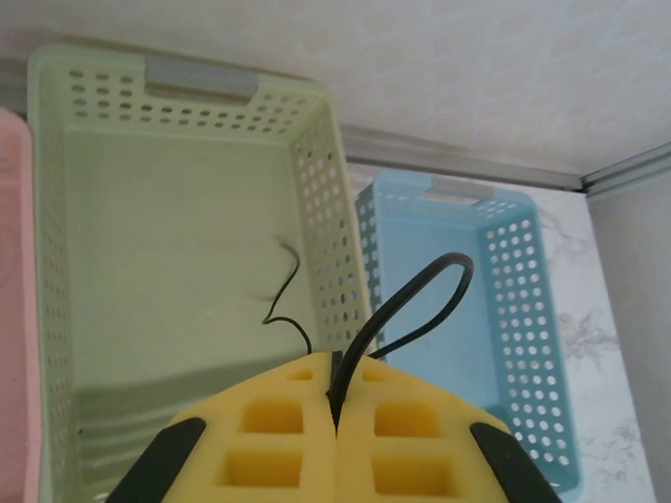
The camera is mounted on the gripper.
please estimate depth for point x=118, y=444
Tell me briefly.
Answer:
It's roughly 28.6 centimetres from the lens.
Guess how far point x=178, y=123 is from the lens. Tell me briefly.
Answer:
About 33.7 centimetres from the camera.
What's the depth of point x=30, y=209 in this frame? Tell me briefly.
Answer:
Its depth is about 22.4 centimetres.
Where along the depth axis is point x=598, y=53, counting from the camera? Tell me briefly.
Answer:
I'd estimate 34.6 centimetres.
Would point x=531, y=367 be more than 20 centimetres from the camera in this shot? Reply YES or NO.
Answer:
YES.
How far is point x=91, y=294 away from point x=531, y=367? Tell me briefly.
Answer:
Roughly 41.5 centimetres in a straight line.
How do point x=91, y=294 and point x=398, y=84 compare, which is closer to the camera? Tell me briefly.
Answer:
It looks like point x=91, y=294 is nearer.
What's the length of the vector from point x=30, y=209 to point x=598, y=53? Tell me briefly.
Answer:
The distance is about 43.7 centimetres.
